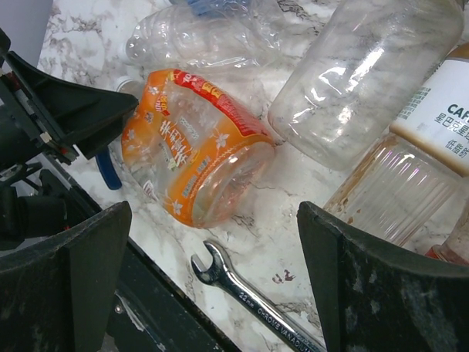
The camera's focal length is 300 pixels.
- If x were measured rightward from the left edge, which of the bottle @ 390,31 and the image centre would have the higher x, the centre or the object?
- the object
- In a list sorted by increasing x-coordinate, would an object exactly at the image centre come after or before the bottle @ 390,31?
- before
